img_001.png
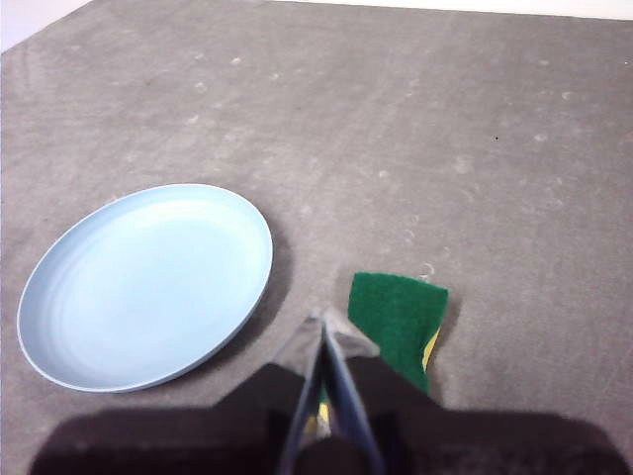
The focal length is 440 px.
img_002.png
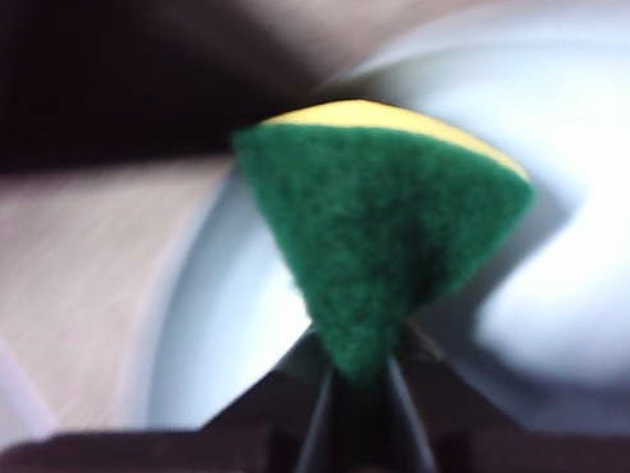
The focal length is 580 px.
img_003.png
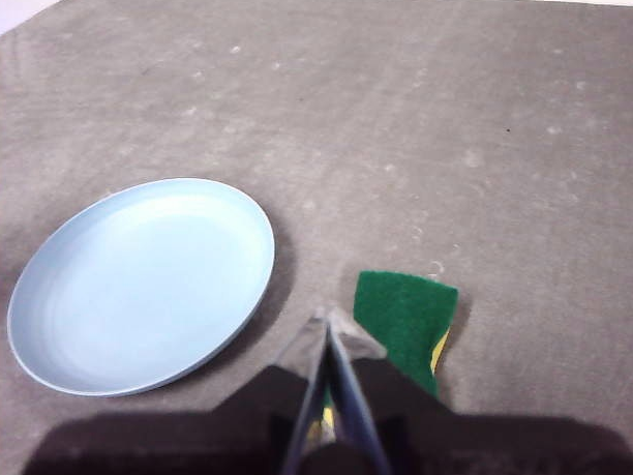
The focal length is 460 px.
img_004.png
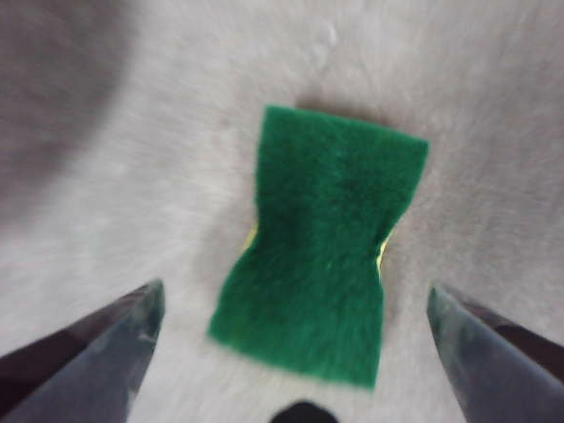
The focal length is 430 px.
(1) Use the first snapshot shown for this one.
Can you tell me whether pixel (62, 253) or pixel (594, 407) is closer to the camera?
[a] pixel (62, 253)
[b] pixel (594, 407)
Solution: b
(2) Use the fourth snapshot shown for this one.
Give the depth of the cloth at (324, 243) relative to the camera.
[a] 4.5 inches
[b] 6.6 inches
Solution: b
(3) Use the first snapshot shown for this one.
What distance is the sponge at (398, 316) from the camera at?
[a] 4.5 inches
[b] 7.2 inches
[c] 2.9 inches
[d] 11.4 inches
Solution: d
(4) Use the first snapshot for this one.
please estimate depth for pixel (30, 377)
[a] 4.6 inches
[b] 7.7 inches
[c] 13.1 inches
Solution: c
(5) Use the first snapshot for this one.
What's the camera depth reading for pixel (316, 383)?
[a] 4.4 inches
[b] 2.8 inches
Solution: a
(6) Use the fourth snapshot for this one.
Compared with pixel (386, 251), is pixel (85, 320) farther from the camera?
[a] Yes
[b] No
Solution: b
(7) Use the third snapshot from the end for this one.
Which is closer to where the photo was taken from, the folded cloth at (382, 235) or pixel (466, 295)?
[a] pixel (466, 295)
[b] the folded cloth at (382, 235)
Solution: b
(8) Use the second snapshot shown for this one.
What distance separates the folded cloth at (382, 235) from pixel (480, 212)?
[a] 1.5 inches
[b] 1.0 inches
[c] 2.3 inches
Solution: a
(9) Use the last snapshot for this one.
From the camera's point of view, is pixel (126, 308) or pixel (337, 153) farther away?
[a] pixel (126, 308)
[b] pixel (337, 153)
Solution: b
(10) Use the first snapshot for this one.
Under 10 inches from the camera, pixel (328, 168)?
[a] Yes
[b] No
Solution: b
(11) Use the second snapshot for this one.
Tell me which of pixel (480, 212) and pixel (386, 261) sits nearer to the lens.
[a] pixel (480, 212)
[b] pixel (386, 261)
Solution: b
